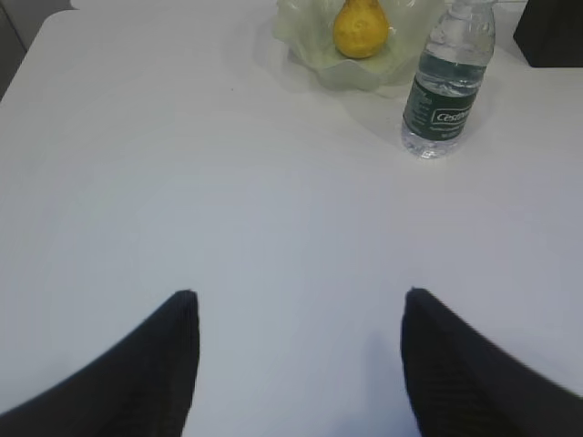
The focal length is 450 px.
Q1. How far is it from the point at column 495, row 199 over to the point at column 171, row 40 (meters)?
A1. 0.440 m

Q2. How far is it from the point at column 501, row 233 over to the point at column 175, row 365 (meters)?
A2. 0.369 m

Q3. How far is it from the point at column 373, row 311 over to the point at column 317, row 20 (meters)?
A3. 0.401 m

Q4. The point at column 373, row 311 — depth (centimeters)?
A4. 35.5 cm

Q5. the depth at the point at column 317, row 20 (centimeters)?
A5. 58.8 cm

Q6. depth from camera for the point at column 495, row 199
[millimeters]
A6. 426 mm

